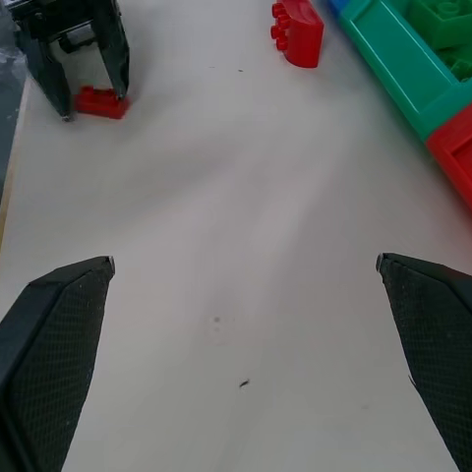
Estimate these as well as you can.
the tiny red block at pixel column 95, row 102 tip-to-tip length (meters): 0.033
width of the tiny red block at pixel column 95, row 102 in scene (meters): 0.017
